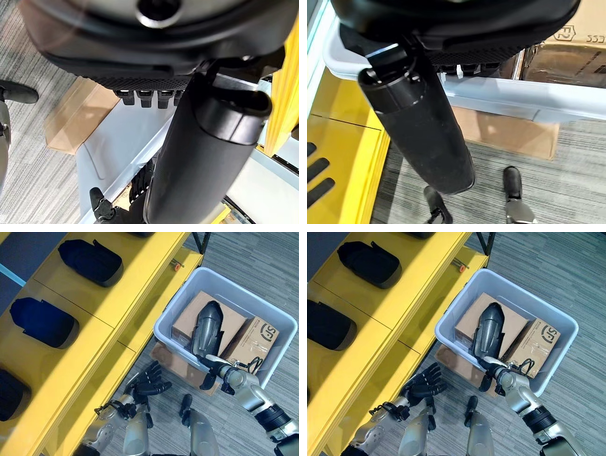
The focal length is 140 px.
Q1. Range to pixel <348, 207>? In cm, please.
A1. 55.7 centimeters

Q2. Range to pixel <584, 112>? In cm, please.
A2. 12.0 centimeters

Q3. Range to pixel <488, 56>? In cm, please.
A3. 6.4 centimeters

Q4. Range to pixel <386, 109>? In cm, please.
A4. 5.4 centimeters

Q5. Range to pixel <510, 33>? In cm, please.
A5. 4.6 centimeters

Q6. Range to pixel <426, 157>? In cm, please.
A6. 7.1 centimeters

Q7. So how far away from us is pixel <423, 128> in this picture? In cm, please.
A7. 6.1 centimeters

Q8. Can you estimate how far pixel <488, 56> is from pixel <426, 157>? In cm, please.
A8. 5.7 centimeters

